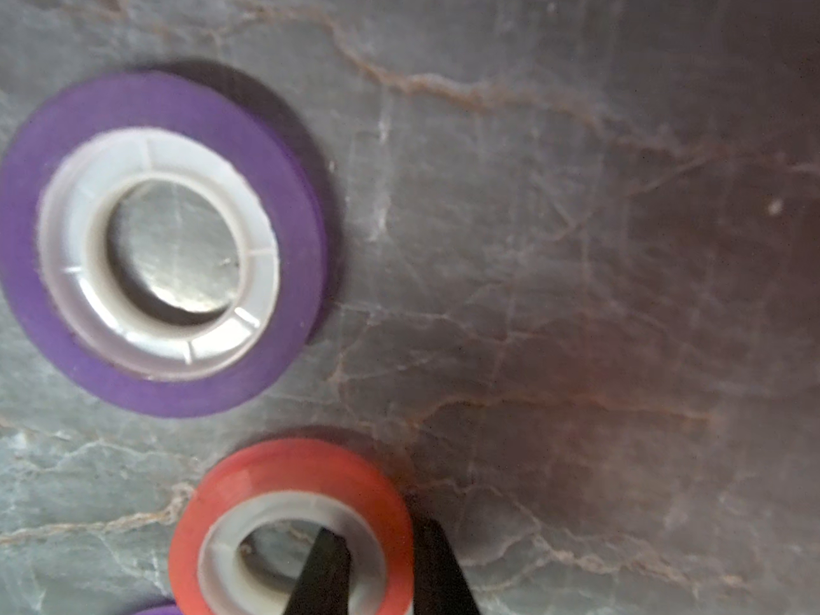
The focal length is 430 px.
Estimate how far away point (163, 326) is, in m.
0.080
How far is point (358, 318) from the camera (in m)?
0.083
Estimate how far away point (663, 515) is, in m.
0.098
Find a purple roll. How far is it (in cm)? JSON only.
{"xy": [124, 130], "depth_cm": 6.6}
